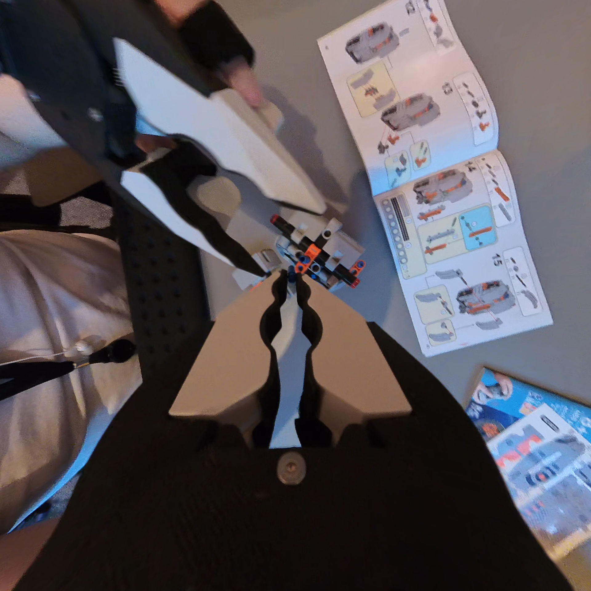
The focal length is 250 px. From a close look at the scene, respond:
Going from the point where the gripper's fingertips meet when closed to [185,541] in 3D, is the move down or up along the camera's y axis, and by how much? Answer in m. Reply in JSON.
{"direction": "down", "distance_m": 0.054}

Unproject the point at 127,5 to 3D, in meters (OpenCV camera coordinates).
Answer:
(-0.058, -0.099, 0.085)

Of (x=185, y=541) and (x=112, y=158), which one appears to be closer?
(x=185, y=541)

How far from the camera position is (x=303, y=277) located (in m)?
0.124

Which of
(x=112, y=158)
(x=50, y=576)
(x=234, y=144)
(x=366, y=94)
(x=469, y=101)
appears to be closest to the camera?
(x=50, y=576)

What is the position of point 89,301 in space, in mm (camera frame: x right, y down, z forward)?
(-272, 8, 327)

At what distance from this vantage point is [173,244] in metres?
0.295

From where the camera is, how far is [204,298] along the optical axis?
0.310 metres

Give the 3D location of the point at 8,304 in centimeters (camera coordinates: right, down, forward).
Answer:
(-31.5, 1.0, 27.3)

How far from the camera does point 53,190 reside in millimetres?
452

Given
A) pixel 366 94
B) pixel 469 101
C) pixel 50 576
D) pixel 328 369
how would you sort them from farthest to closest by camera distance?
pixel 366 94, pixel 469 101, pixel 328 369, pixel 50 576

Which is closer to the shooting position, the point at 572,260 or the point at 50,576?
the point at 50,576

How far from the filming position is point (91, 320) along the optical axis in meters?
0.324

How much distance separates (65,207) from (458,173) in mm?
1621

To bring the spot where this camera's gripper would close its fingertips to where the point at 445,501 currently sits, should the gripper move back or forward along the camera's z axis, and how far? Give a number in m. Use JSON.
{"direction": "back", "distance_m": 0.108}

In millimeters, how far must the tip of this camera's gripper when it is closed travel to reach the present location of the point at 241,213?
181

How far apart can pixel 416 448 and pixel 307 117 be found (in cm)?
32.3

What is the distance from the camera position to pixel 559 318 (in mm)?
249

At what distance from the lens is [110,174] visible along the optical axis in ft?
0.494

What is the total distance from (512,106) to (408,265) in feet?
0.593

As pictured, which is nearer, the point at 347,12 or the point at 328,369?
the point at 328,369

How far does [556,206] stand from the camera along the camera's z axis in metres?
0.243

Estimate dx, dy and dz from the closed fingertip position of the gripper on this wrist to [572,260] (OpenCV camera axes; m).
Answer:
(0.273, -0.021, 0.090)

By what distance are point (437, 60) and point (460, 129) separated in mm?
76

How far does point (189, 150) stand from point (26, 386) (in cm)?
30.2

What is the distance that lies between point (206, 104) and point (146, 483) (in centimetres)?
12.3

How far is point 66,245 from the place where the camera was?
0.349 meters
